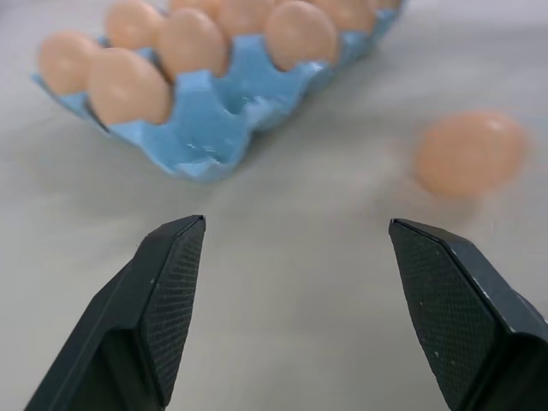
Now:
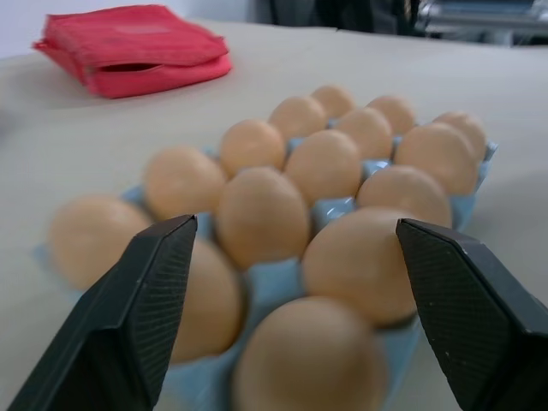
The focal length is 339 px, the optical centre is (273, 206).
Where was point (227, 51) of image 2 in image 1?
out of view
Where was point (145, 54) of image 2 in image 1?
out of view
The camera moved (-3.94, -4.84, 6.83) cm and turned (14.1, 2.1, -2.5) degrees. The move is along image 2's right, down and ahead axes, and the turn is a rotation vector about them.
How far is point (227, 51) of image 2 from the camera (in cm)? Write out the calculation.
Match in image 1: out of view, so can't triangulate
Depth by eye ≈ 45.6 cm
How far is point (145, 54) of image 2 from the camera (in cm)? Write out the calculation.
Match in image 1: out of view, so can't triangulate
Depth by eye ≈ 39.6 cm
